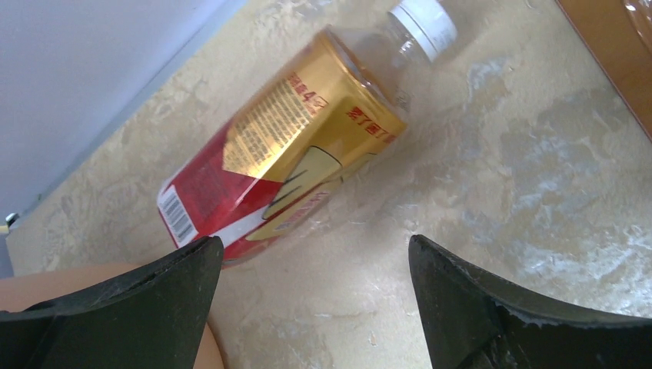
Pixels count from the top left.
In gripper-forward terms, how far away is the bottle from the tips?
Moving straight along its axis, the tool tip reaches the level of the bottle after 40 millimetres.

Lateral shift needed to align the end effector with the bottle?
The left/right displacement of the bottle relative to the tool tip is 5 millimetres right.

